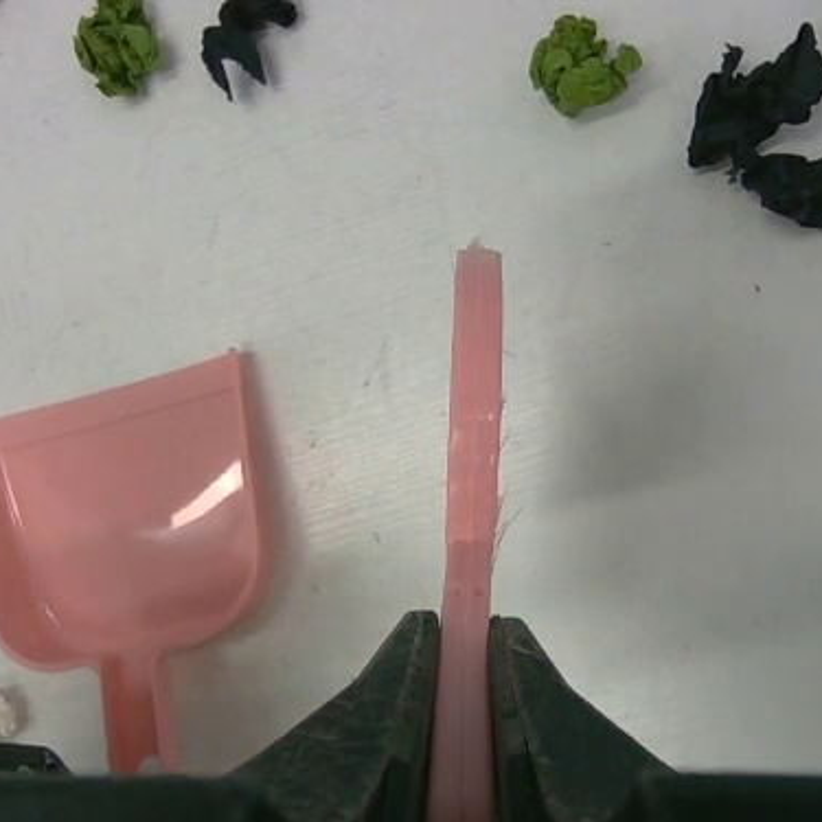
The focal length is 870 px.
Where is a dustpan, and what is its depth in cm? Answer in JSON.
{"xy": [121, 516], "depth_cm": 40.5}
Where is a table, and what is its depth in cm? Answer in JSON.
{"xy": [770, 549], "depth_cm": 35.3}
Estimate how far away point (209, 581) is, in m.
0.399
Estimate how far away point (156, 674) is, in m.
0.368
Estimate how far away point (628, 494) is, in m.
0.363
